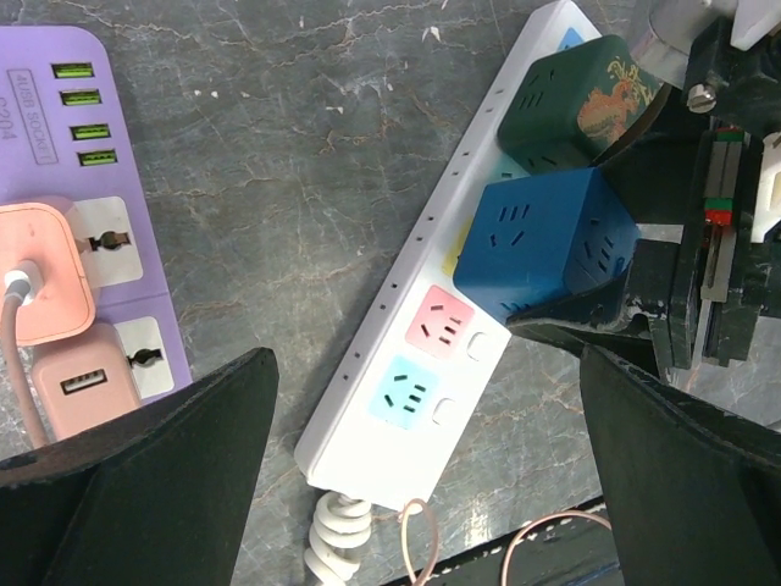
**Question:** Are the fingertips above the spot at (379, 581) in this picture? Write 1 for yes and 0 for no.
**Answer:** 1

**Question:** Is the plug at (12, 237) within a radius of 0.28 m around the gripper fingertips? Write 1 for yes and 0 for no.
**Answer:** 1

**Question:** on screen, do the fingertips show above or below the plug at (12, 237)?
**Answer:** below

